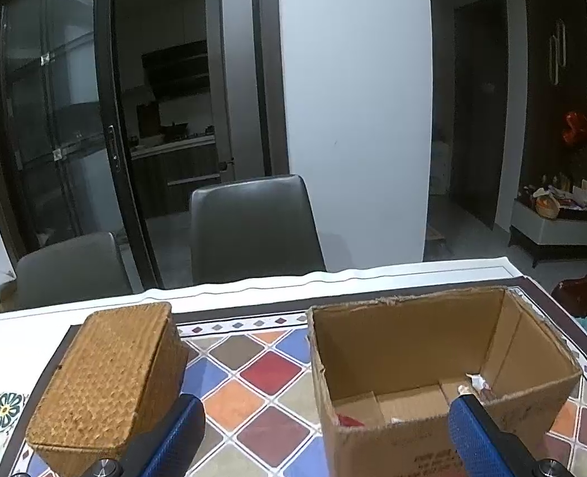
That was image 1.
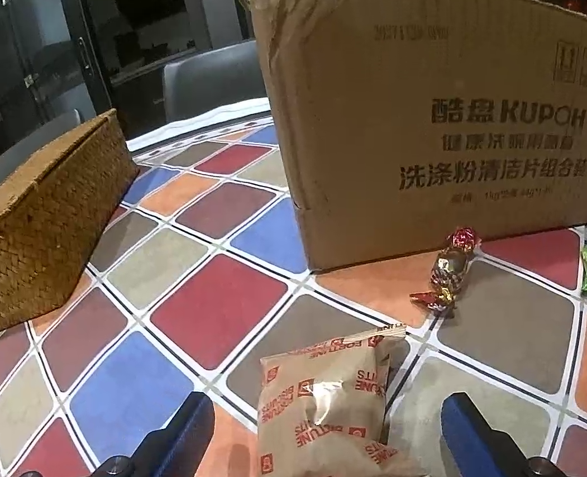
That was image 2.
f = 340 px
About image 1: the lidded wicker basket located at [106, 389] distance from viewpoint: 0.33 m
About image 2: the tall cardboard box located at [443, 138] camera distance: 0.15 m
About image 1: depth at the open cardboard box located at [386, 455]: 0.21 m
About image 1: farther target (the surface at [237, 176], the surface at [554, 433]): The surface at [237, 176]
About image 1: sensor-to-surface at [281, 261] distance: 1.06 m
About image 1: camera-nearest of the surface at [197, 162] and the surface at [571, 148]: The surface at [571, 148]
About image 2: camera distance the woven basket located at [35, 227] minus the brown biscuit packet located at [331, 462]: 0.13 m
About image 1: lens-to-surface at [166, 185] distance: 3.37 m
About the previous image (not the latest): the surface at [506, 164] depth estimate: 2.34 m
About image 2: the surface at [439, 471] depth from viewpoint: 0.10 m
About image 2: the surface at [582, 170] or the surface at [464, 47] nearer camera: The surface at [464, 47]
